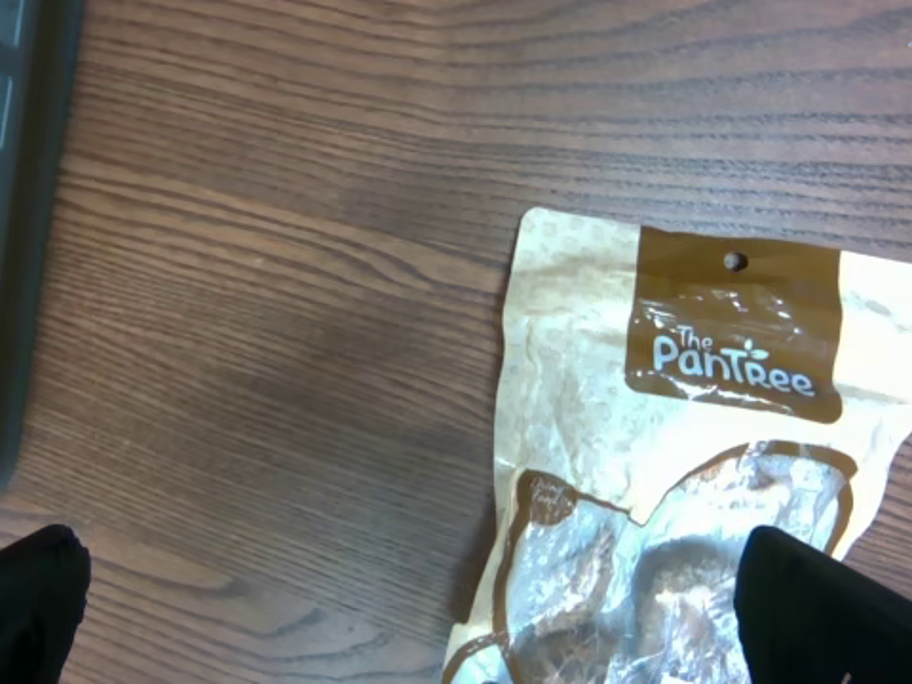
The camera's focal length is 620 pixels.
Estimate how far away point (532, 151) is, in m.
0.237
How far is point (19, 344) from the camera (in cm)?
26.9
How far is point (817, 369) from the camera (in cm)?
20.9
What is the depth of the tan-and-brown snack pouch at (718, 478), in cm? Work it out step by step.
Real size ~ 13.8 cm
Endpoints: (494, 441), (878, 505)
Size in pixels = sqrt((878 - 494)**2 + (505 - 441)**2) = 389 px
Depth = focal length * real size / size in pixels = 620 * 13.8 / 389 = 22.0 cm
